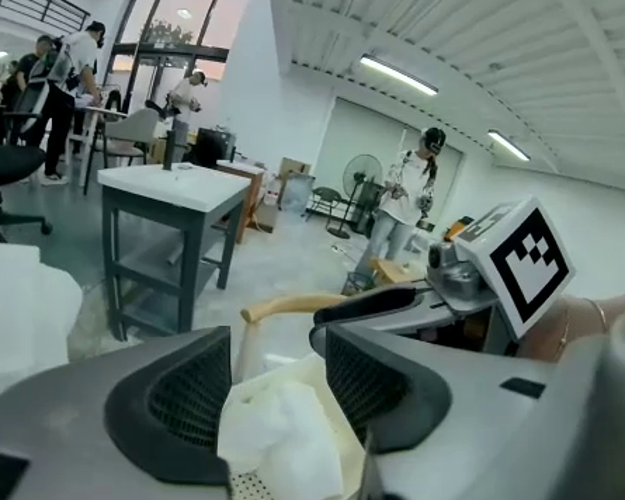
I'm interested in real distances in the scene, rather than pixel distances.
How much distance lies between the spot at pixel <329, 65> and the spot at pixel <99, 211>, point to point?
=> 4.17 m
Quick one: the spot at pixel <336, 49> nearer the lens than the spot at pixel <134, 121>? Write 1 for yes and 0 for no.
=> 0
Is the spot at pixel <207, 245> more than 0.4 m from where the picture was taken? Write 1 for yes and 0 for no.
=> 1
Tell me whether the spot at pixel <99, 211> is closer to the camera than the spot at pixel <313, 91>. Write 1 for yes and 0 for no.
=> 1
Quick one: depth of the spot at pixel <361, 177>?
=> 3.57 m
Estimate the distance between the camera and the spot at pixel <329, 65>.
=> 3.06 m
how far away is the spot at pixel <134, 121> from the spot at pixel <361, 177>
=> 3.34 m
